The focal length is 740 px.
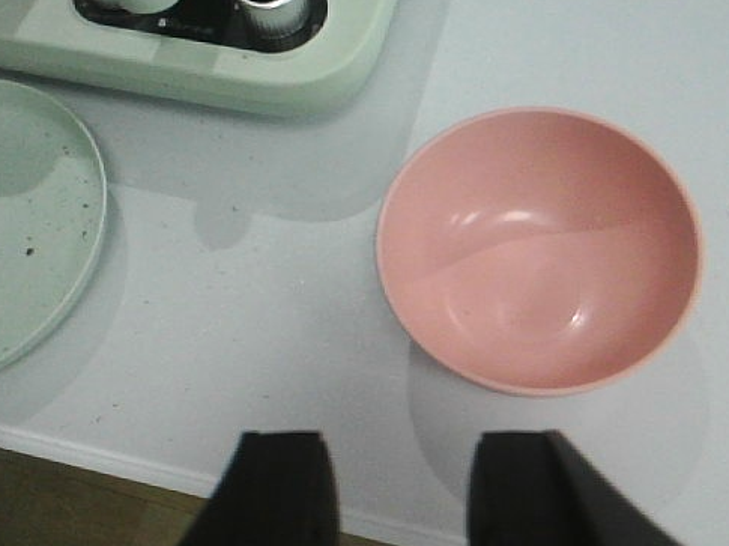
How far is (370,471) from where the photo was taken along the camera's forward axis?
33.6 centimetres

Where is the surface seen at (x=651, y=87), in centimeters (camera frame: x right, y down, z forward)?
(15.7, -10.1, 40.5)

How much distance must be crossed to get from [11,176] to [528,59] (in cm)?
29.5

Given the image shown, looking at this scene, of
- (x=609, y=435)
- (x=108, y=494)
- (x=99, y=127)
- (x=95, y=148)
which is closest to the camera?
(x=609, y=435)

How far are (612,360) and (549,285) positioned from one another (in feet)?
0.181

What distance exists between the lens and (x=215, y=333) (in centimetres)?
37.1

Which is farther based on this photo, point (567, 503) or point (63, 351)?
point (63, 351)

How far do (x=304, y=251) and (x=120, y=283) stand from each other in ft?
0.315

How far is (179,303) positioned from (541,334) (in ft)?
0.595

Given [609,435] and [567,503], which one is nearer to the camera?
[567,503]

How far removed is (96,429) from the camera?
357mm

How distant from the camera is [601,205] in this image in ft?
1.183

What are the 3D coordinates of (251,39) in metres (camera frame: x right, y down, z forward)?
(-0.055, -0.114, 0.368)

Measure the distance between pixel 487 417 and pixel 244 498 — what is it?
26.1 cm

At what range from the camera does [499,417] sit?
0.340 m

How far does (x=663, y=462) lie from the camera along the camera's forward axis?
0.322 m

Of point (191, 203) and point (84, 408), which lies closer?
point (84, 408)

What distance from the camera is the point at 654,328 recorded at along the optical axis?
0.306 metres

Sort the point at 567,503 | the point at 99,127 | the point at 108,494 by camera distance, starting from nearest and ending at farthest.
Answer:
1. the point at 567,503
2. the point at 99,127
3. the point at 108,494

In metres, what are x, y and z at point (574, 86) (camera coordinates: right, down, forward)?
(0.117, -0.103, 0.411)

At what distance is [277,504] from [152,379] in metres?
0.290

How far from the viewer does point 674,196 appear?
0.325 metres

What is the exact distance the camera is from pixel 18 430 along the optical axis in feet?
1.184
